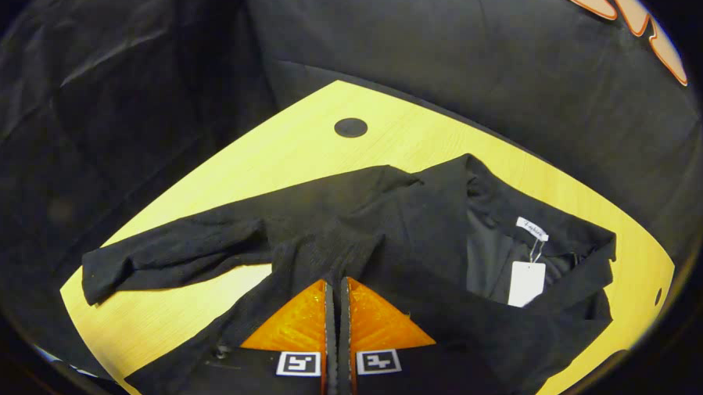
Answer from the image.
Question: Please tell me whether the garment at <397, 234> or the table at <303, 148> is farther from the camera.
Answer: The table

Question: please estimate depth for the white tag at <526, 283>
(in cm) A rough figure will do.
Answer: About 22 centimeters

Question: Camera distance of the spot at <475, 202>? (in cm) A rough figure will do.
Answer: About 29 centimeters

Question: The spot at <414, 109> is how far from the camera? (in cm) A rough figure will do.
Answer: About 45 centimeters

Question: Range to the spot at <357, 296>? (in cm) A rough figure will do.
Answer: About 12 centimeters

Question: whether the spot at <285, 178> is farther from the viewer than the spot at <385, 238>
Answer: Yes

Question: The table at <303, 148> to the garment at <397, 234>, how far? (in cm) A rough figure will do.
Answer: About 21 centimeters

